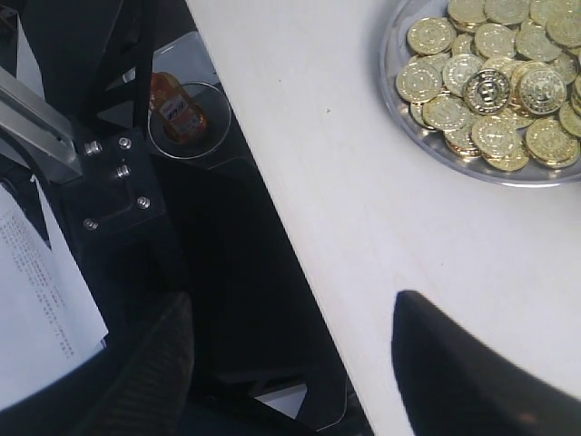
jaw alignment to the silver plate at (394, 54) (centimetres; positive means right and up) = [+9, +6]
gripper approach offset of the silver plate at (394, 54) (centimetres) = 28
the gold coin at (418, 82) sideways correction (centimetres; use signs: + is right) = +10
